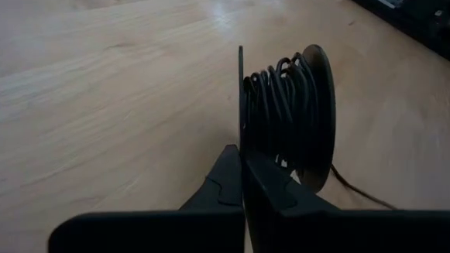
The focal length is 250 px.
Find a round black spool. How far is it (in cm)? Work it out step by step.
Position in the image: (305, 149)
Opposite edges: (239, 119), (334, 118)
Size in pixels = sqrt((334 - 239)^2 + (119 - 118)^2) = 95 px
Actual size: about 4.0 cm
Distance = focal length * actual size / size in pixels = 250 * 4.0 / 95 = 10.5 cm
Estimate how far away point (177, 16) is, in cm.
22.2
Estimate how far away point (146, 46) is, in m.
0.182
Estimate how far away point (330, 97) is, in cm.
10.8
